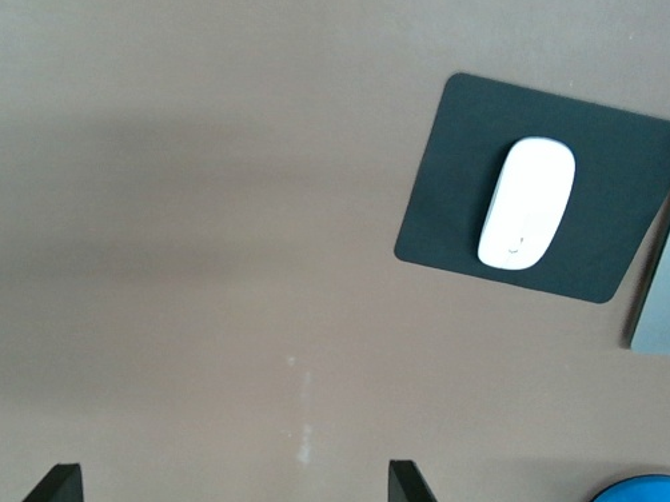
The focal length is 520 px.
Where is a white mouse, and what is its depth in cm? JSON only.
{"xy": [529, 202], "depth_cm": 41.8}
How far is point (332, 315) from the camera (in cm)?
49.3
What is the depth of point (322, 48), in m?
0.402
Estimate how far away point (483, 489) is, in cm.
56.6
